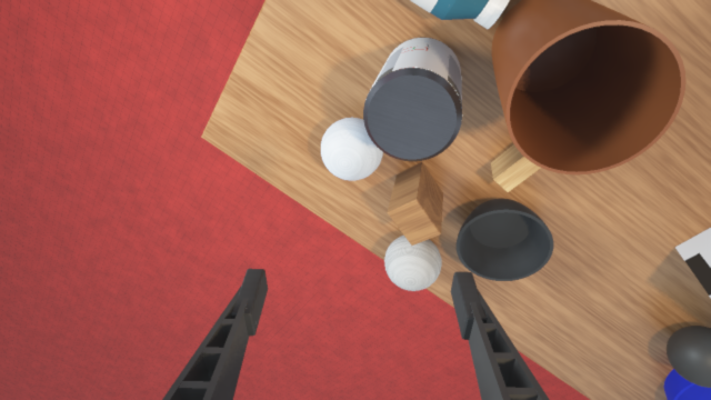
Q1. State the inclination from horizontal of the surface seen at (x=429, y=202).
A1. ~90°

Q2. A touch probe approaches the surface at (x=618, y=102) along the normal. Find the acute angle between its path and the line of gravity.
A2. ~90°

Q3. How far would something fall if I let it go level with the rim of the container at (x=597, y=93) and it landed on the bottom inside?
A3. ~148 millimetres

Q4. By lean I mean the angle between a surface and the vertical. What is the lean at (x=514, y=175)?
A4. ~90°

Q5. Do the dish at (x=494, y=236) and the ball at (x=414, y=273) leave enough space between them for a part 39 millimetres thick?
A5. No

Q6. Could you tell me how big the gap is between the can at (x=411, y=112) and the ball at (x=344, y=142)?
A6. ~24 millimetres

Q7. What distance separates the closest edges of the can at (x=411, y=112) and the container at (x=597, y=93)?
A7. ~26 millimetres

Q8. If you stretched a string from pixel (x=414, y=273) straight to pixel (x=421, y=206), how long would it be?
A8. ~99 millimetres

